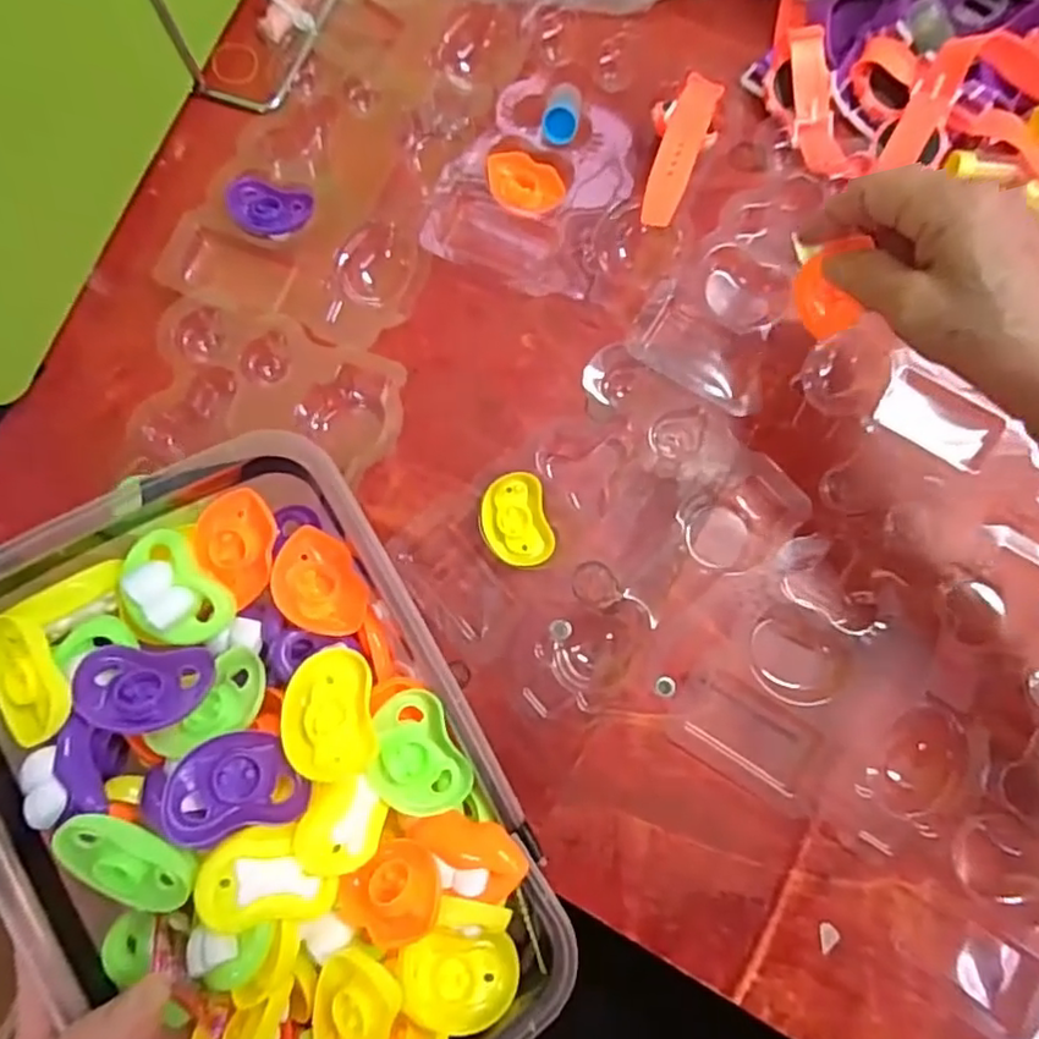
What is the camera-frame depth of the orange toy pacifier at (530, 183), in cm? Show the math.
Edge pixels: (487, 185), (565, 185)
Real size across the view ≈ 4.3 cm
Size in pixels = 565 − 487 = 78 px
Focal length ≈ 720 px
Depth = focal length × real size / size in pixels = 720 × 4.3 / 78 = 39.7 cm
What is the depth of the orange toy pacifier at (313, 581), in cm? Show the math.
Edge pixels: (318, 528), (318, 635)
Real size across the view ≈ 4.0 cm
Size in pixels = 635 − 528 = 107 px
Depth = focal length × real size / size in pixels = 720 × 4.0 / 107 = 26.9 cm
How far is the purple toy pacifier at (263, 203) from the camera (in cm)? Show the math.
Edge pixels: (224, 196), (309, 220)
Real size across the view ≈ 4.9 cm
Size in pixels = √((309 − 224)² + (220 − 196)²) = 88 px
Depth = focal length × real size / size in pixels = 720 × 4.9 / 88 = 40.1 cm
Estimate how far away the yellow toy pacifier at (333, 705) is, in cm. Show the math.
Edge pixels: (329, 646), (329, 783)
Real size across the view ≈ 4.8 cm
Size in pixels = 783 − 646 = 137 px
Depth = focal length × real size / size in pixels = 720 × 4.8 / 137 = 25.2 cm
